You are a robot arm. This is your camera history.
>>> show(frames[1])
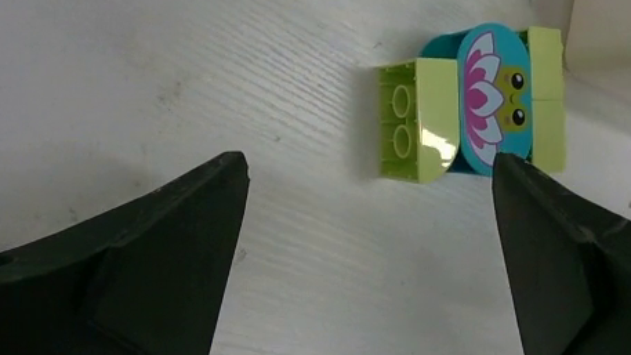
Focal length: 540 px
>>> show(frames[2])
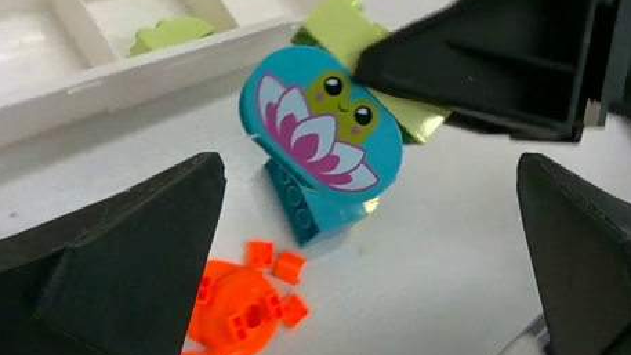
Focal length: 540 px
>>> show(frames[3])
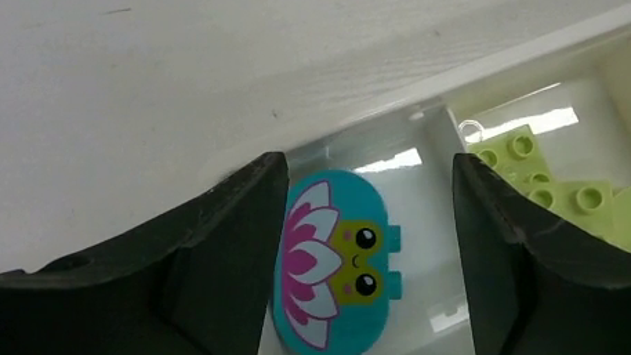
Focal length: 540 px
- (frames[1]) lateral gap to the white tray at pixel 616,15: right: 11cm
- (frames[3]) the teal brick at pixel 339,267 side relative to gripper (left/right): left
